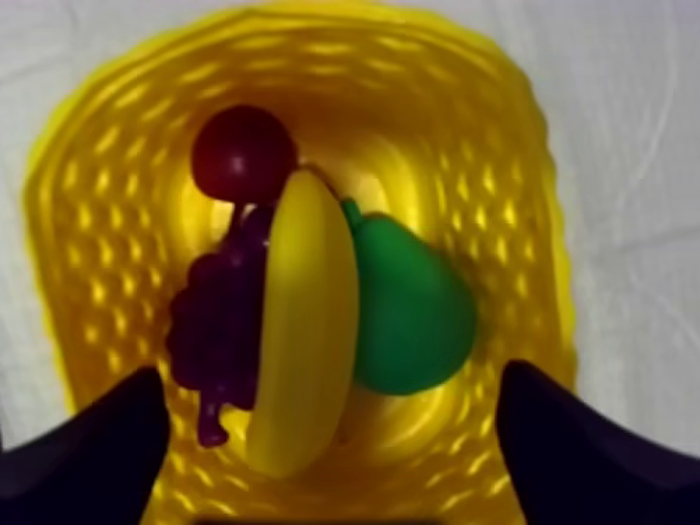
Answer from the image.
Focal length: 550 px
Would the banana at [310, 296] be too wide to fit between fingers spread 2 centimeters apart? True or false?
True.
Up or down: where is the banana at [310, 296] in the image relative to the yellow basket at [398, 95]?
Down.
